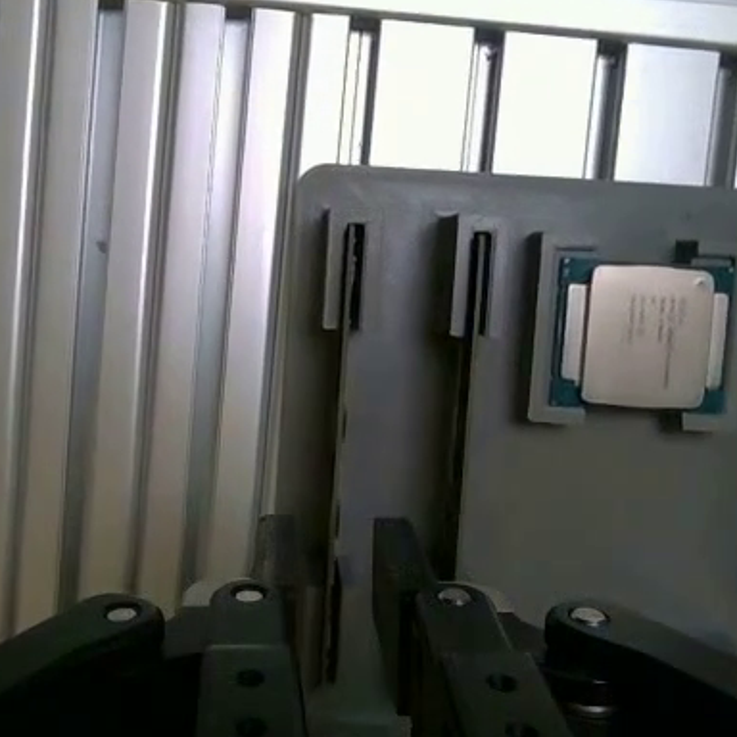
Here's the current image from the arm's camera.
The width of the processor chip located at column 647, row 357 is 0.038 meters.
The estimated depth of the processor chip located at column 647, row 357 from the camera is 0.223 meters.
